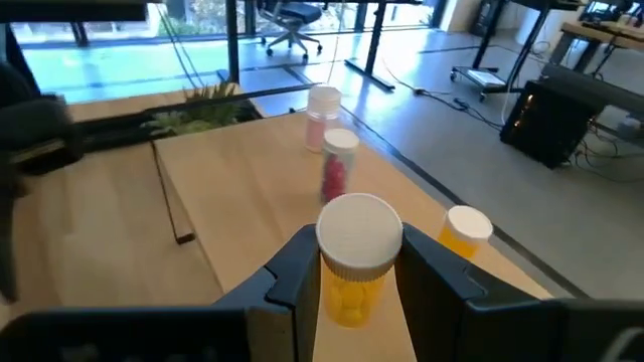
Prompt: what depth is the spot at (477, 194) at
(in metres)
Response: I'd say 2.004 metres.

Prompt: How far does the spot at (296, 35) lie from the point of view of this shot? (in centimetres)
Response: Depth: 354.3 centimetres.

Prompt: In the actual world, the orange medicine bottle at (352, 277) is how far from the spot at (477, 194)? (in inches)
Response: Best guess: 83.3 inches.

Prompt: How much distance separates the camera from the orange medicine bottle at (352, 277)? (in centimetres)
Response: I'd estimate 9.6 centimetres.

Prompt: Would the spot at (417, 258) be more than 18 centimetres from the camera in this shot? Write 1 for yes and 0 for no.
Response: 0

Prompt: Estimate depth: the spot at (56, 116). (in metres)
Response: 0.214 metres, roughly.

